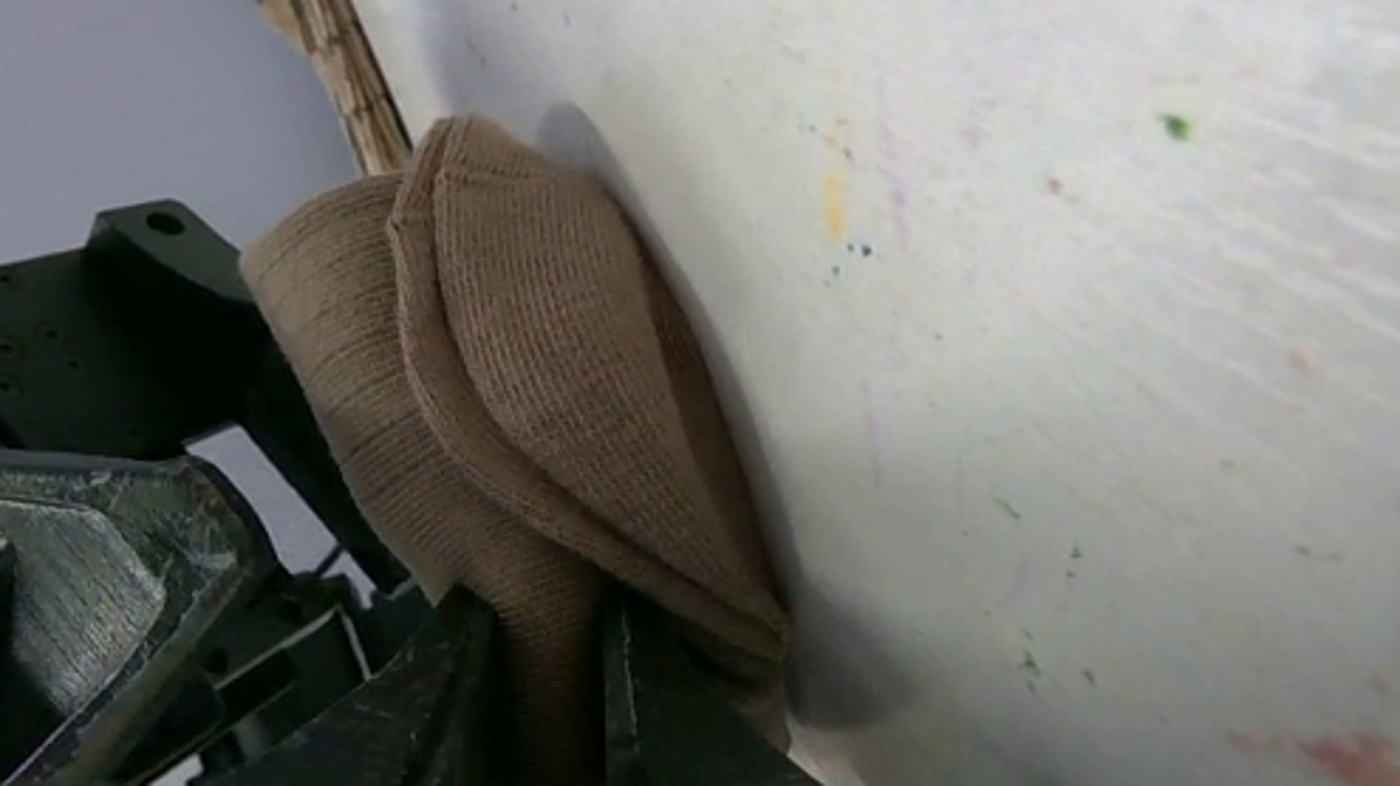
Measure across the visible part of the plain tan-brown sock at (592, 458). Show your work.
Physical size: about 4.2 cm
Edge pixels: (396, 552), (713, 402)
Size in pixels = sqrt((713 - 396)^2 + (552 - 402)^2) = 351 px
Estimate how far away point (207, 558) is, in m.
0.118
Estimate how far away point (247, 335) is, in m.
0.210
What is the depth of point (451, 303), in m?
0.124
